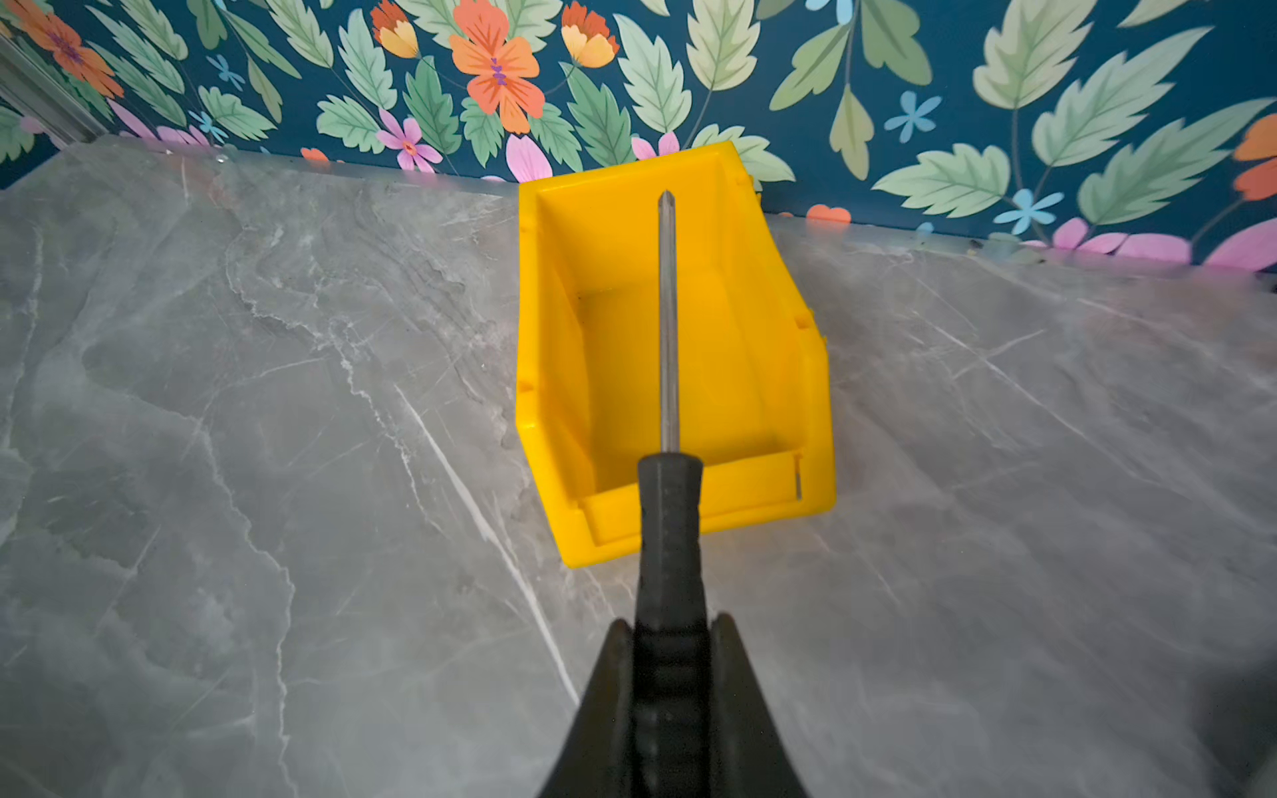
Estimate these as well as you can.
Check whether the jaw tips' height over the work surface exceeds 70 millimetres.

Yes.

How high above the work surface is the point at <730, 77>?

76 millimetres.

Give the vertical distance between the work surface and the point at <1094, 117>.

67 millimetres.

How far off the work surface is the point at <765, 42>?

94 millimetres.

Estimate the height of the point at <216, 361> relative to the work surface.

0 millimetres.

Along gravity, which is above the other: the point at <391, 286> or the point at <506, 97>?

The point at <506, 97>.

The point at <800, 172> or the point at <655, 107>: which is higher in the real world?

The point at <655, 107>.

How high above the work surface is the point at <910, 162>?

34 millimetres.

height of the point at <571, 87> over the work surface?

65 millimetres.

